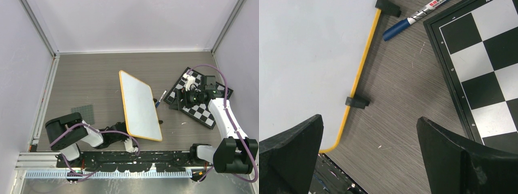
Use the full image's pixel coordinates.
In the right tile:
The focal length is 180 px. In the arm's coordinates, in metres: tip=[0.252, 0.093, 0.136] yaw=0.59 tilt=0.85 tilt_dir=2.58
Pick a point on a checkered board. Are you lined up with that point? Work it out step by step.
Checkered board: pixel (502, 60)
Going straight down, the gripper lands at: (406, 102)
Gap right in the picture ≈ 0.111 m
Gap up in the picture ≈ 0.054 m
Picture right, in the arm's axes = (cos(yaw), sin(yaw)) = (cos(0.59), sin(0.59)) = (0.831, 0.556)
Picture up, in the arm's axes = (-sin(yaw), cos(yaw)) = (-0.556, 0.831)
Move = gap right · picture right + gap up · picture up = 0.111 · (0.831, 0.556) + 0.054 · (-0.556, 0.831) = (0.062, 0.107) m
Goal = tip + move = (0.252, 0.093) + (0.062, 0.107) = (0.314, 0.200) m
Distance to move = √(0.062² + 0.107²) = 0.124 m
Lined up (within 0.02 m)? 0.124 ≥ 0.02, so no
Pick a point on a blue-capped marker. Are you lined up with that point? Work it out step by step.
Blue-capped marker: pixel (411, 19)
Going straight down, the gripper lands at: (406, 102)
Gap right in the picture ≈ 0.009 m
Gap up in the picture ≈ 0.114 m
Picture right, in the arm's axes = (cos(yaw), sin(yaw)) = (cos(0.59), sin(0.59)) = (0.831, 0.556)
Picture up, in the arm's axes = (-sin(yaw), cos(yaw)) = (-0.556, 0.831)
Move = gap right · picture right + gap up · picture up = 0.009 · (0.831, 0.556) + 0.114 · (-0.556, 0.831) = (-0.056, 0.100) m
Goal = tip + move = (0.252, 0.093) + (-0.056, 0.100) = (0.196, 0.193) m
Distance to move = √((-0.056)² + 0.100²) = 0.115 m
Lined up (within 0.02 m)? 0.115 ≥ 0.02, so no
